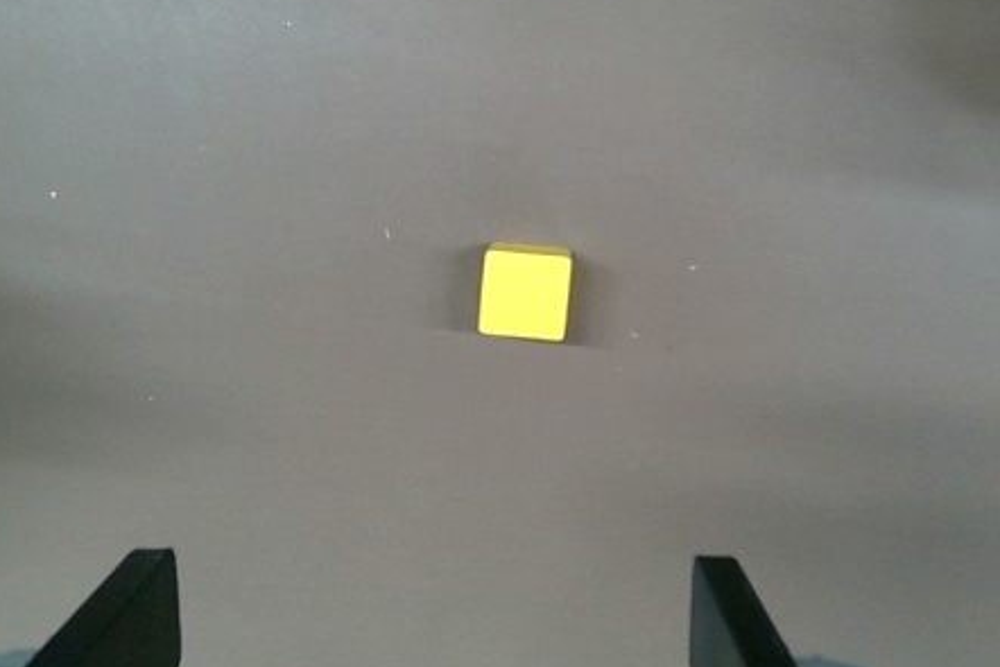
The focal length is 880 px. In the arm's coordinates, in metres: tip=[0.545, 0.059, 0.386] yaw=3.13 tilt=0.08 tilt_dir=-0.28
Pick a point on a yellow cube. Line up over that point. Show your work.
Yellow cube: at (528, 276)
Going straight down, the gripper lands at: (525, 305)
Gap right in the picture ≈ 0.002 m
Gap up in the picture ≈ 0.017 m
Picture right, in the arm's axes = (cos(yaw), sin(yaw)) = (cos(3.13), sin(3.13)) = (-1.000, 0.012)
Picture up, in the arm's axes = (-sin(yaw), cos(yaw)) = (-0.012, -1.000)
Move = gap right × picture right + gap up × picture up = 0.002 × (-1.000, 0.012) + 0.017 × (-0.012, -1.000) = (-0.002, -0.017) m
Target = tip + move = (0.545, 0.059) + (-0.002, -0.017) = (0.543, 0.042) m
Length of the move = √((-0.002)² + (-0.017)²) = 0.017 m
Lined up before the move (within 0.02 m)? 0.017 < 0.02, so yes
